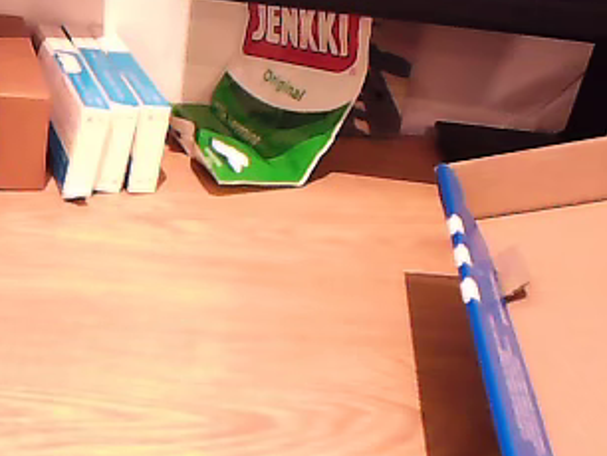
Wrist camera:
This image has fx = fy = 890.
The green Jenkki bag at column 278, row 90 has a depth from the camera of 0.59 metres.
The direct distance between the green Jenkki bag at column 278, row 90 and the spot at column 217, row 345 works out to 0.24 metres.
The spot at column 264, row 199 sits 0.53 metres from the camera.
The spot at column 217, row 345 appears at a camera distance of 0.39 metres.
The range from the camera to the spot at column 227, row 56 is 0.61 metres.
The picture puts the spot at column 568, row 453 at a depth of 0.29 metres.
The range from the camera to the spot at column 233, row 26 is 0.61 metres.
